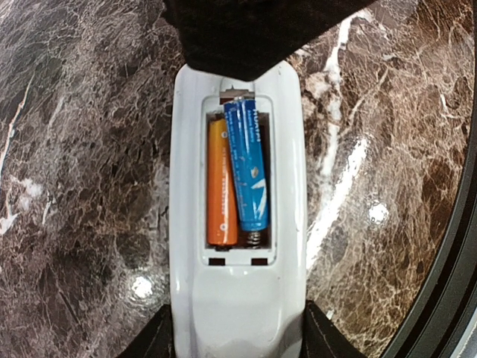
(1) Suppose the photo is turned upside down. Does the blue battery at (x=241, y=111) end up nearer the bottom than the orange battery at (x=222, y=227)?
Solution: yes
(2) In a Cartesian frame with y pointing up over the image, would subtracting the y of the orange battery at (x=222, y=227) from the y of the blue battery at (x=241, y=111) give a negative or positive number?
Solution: positive
